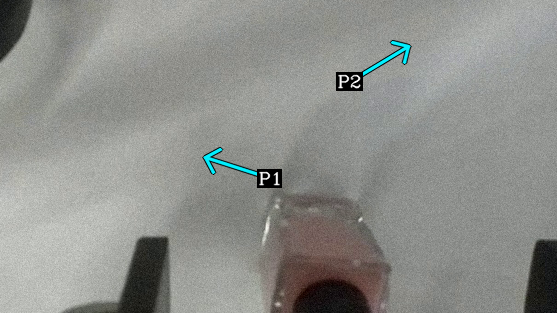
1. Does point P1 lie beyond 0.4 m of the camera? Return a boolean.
False
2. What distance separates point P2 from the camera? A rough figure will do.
0.19 m.
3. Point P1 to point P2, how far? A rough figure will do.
0.06 m.
